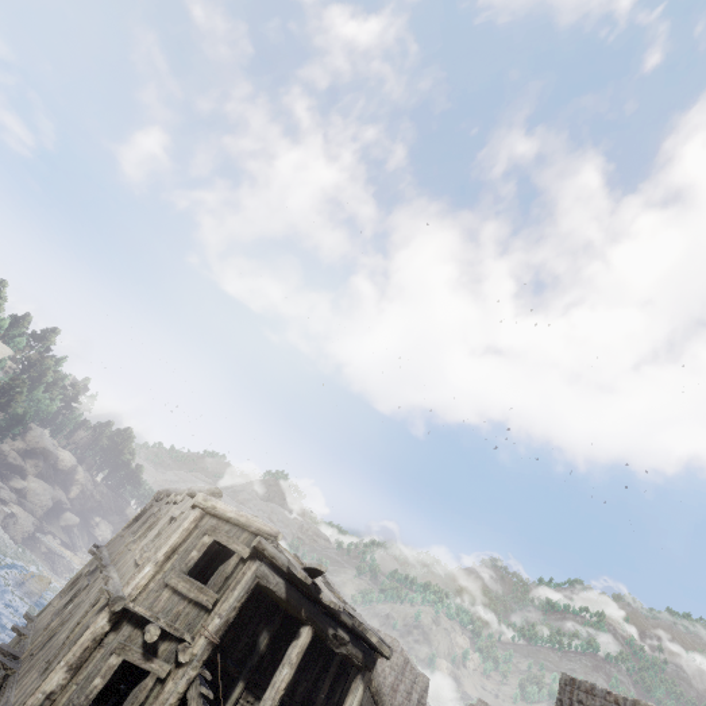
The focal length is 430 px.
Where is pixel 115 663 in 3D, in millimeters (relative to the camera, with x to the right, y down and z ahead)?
(-5114, 6693, 9898)

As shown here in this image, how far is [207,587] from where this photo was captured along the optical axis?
11274mm

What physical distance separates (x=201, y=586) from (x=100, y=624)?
2.14 metres

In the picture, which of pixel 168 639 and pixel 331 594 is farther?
pixel 331 594

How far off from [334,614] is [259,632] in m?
2.75

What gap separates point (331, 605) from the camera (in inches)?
451

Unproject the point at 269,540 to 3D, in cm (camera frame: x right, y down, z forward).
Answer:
(-225, 509, 1217)

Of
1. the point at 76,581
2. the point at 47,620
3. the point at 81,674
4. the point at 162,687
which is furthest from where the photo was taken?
the point at 76,581

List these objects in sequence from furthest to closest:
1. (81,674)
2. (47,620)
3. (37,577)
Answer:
(37,577)
(47,620)
(81,674)

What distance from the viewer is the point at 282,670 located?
37.6ft

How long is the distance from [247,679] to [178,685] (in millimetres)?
3294

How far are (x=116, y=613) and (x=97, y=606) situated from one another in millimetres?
1130

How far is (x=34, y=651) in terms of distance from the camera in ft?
38.4

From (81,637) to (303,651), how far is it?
5.21 m

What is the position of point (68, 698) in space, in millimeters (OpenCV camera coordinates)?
(-5788, 7028, 9407)

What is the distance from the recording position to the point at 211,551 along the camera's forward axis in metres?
15.3

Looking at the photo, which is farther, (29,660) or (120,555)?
(120,555)

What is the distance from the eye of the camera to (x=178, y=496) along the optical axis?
13.9 m

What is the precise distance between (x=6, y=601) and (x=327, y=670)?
112 feet

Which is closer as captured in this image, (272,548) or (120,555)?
(272,548)

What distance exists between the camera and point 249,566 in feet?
38.4

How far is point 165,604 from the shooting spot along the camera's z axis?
35.1 feet

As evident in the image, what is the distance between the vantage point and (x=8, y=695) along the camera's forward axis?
1057cm
